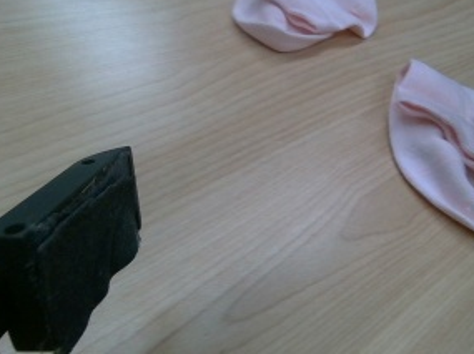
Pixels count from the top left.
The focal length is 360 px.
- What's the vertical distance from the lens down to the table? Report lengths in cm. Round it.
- approximately 14 cm
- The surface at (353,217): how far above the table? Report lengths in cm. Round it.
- approximately 0 cm
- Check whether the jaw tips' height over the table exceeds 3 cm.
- yep
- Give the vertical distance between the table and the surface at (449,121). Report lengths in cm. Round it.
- approximately 2 cm
